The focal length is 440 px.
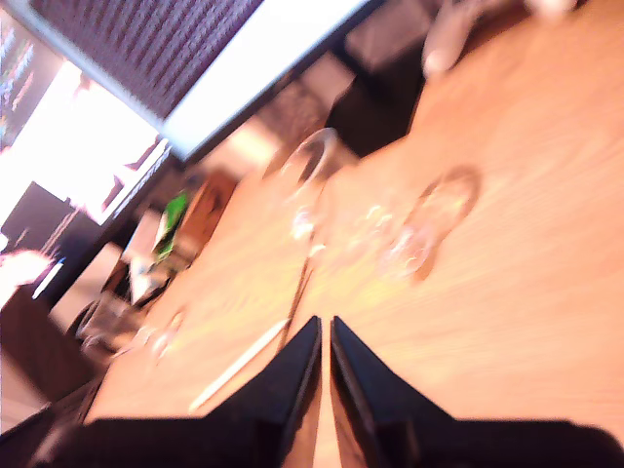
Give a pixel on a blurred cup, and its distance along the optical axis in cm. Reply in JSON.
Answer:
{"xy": [413, 244], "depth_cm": 35.3}

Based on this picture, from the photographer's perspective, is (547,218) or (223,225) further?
(223,225)

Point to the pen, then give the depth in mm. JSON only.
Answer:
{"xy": [240, 366], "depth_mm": 454}

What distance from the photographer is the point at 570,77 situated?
32.2cm

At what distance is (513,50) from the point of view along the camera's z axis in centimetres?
39.8

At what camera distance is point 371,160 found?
0.49 m

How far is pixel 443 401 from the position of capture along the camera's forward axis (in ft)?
0.84

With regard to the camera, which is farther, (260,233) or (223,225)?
(223,225)

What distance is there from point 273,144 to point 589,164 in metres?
0.59

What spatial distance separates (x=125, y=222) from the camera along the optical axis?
2.729 ft

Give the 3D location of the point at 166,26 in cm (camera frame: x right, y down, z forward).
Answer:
(-17.2, -23.6, 50.5)

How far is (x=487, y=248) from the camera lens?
11.48 inches

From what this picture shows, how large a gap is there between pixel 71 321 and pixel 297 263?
0.65 m

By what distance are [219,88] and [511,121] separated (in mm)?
354

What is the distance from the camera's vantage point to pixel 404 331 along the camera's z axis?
0.31m

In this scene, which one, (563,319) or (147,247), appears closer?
(563,319)

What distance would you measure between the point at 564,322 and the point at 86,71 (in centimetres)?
65.6

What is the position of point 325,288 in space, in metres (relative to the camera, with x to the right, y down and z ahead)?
(0.007, 0.051, 0.419)

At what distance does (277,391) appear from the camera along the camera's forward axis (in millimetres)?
87
